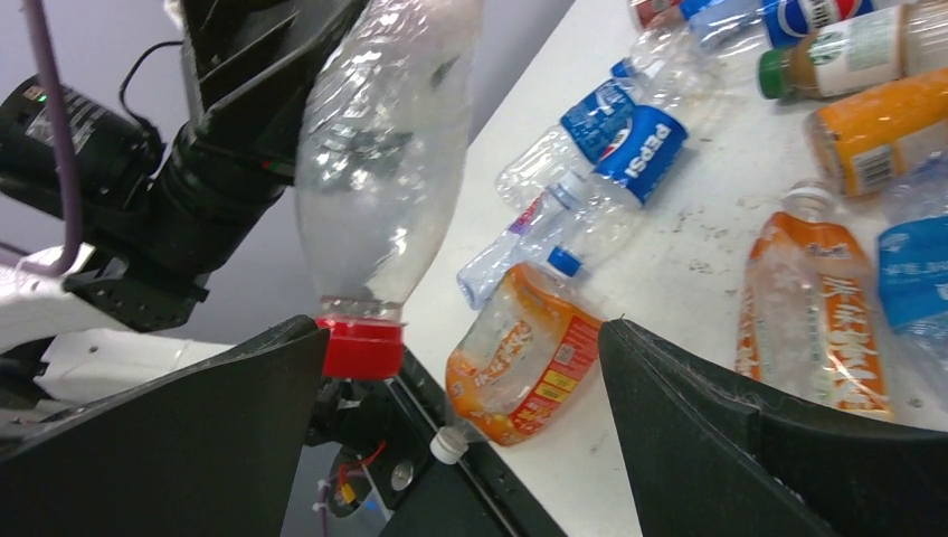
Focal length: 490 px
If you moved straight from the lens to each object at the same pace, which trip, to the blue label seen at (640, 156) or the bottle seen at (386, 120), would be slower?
the blue label
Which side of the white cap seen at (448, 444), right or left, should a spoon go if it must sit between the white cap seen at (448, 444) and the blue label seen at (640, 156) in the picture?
right
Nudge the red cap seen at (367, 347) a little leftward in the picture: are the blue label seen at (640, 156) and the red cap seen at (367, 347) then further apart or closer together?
further apart
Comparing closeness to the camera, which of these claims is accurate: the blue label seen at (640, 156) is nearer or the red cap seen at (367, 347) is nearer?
the red cap is nearer
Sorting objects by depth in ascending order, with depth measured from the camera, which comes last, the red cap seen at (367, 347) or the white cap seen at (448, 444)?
the white cap
